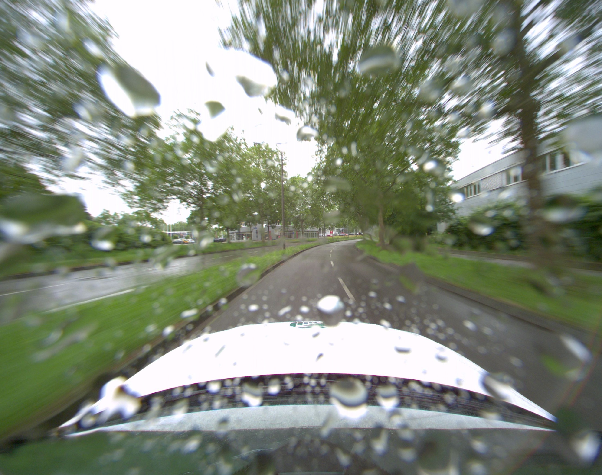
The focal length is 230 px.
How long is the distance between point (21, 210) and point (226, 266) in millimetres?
39134

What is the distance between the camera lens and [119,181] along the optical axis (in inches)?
598

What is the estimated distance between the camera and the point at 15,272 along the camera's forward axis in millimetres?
8974

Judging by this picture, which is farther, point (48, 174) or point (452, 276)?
point (48, 174)

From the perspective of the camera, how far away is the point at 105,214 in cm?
5282

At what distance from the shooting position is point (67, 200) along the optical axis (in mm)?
14899

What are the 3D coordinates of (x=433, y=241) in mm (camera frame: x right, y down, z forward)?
(15096, 566, 26579)

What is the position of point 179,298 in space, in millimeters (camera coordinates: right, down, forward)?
(-2627, 1280, 4698)

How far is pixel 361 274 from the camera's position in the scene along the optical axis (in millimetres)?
9374

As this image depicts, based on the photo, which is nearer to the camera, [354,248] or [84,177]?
[84,177]

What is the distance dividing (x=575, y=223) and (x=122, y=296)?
17733 millimetres

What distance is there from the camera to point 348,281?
25.8 ft

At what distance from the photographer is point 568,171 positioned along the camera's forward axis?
18961 millimetres

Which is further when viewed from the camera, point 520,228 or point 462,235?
point 462,235

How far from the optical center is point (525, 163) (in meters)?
5.91

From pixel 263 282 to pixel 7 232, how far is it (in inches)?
836

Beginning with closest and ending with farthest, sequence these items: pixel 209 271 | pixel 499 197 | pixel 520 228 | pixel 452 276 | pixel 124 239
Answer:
pixel 452 276, pixel 209 271, pixel 520 228, pixel 124 239, pixel 499 197

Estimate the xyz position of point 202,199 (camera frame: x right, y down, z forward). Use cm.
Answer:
(-1116, -396, 2456)

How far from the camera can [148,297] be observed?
15.7 ft

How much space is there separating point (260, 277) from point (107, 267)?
960 cm

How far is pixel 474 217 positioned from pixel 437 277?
1357cm

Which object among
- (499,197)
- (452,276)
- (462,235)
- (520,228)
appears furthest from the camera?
(499,197)

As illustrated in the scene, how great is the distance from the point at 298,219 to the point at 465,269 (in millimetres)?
58241
